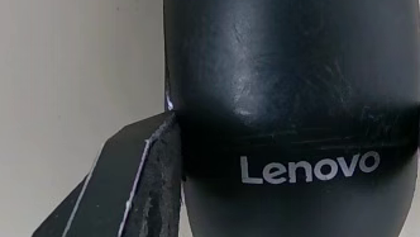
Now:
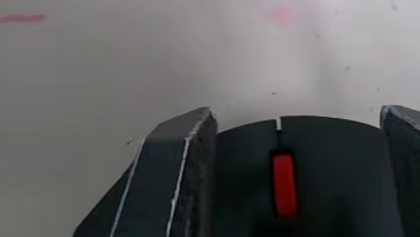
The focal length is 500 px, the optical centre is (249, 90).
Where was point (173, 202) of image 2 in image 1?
on the gripper
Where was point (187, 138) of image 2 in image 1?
on the gripper
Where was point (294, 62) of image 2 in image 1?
out of view
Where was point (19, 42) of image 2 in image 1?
out of view
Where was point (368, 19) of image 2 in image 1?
out of view
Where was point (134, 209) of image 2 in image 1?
on the gripper
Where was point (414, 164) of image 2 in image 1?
on the gripper
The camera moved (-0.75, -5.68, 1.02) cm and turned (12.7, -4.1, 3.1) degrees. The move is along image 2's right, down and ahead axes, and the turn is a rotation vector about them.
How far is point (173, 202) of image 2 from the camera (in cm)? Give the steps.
Same point in image 1: it moves with the camera, so can't triangulate
Depth by eye ~ 6.5 cm
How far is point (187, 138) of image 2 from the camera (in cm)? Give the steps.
Same point in image 1: it moves with the camera, so can't triangulate
Depth by eye ~ 7.4 cm
